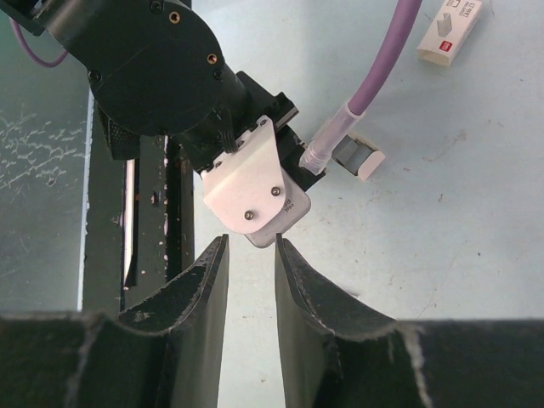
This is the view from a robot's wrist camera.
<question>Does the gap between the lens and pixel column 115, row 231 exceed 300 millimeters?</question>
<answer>yep</answer>
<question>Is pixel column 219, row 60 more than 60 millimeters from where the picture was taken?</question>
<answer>yep</answer>
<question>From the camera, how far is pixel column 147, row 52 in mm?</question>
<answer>approx. 142 millimeters</answer>
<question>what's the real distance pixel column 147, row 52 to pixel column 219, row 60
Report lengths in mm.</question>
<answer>approx. 30 millimeters</answer>
